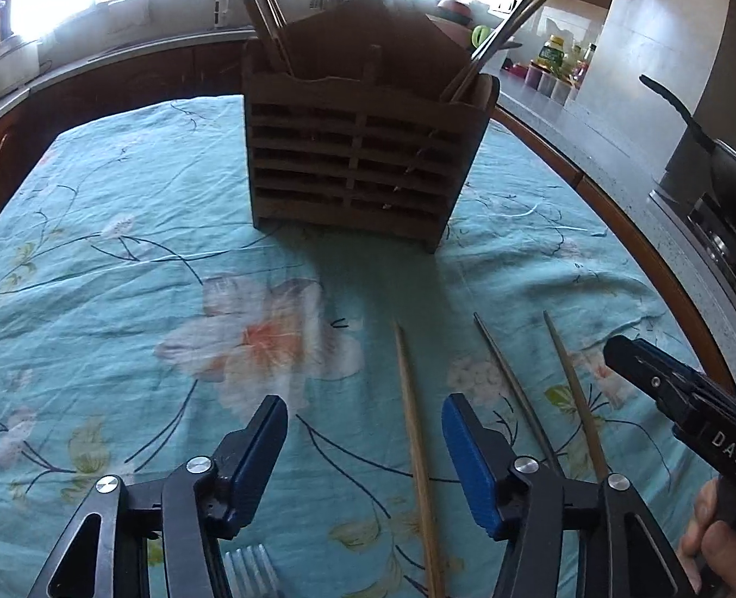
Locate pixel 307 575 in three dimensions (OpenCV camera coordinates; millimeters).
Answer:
(-25, 117, 105)

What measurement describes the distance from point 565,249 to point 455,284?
15.6 centimetres

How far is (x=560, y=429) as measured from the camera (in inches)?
6.71

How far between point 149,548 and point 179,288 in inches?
5.98

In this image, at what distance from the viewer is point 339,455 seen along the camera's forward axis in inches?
5.69

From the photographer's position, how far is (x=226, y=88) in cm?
93.6

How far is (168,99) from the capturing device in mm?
879

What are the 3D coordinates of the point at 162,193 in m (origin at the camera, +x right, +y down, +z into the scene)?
(-0.181, -0.096, 0.247)

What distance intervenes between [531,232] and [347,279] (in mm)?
202

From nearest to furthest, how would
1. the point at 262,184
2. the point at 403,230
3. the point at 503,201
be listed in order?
1. the point at 262,184
2. the point at 403,230
3. the point at 503,201

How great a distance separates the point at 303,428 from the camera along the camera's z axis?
0.492 feet

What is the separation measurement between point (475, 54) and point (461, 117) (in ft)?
0.202

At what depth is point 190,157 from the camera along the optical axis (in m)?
0.290

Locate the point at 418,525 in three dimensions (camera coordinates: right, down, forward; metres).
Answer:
(0.024, 0.103, 0.127)

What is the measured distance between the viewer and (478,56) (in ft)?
0.562

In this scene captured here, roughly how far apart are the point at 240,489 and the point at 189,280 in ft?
0.531

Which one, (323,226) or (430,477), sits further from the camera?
(323,226)

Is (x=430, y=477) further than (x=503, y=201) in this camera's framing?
No

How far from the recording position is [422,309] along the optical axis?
211mm

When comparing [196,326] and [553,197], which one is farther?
[553,197]

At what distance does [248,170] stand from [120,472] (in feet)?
0.637

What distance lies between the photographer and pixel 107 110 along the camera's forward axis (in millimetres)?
790

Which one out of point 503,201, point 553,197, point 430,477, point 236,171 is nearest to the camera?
point 430,477
